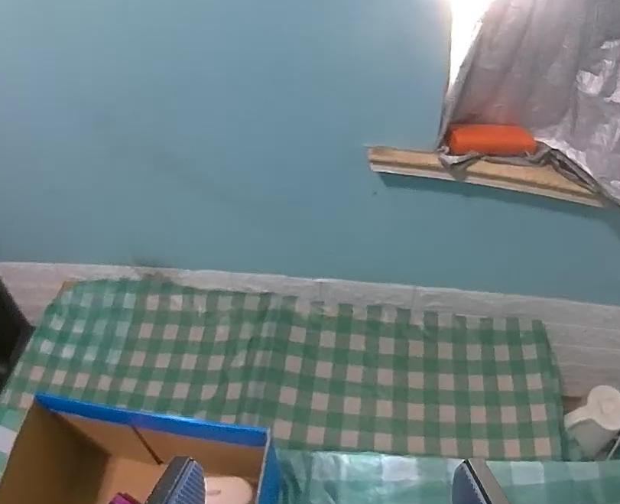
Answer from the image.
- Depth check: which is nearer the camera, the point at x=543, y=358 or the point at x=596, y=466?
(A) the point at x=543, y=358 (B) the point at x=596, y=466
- B
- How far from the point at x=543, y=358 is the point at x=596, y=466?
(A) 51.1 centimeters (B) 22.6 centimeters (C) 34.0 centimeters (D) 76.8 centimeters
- A
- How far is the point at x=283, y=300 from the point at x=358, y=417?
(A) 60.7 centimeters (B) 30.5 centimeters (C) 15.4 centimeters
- B
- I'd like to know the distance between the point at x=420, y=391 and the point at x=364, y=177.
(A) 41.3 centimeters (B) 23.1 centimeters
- A
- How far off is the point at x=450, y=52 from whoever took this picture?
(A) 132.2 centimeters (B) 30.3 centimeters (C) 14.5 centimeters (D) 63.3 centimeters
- D
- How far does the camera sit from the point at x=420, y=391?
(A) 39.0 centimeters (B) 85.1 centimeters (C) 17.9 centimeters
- B
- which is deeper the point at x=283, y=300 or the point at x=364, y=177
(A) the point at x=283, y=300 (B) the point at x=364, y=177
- A
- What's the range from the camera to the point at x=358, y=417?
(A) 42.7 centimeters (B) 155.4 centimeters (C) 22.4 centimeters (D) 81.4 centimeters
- D
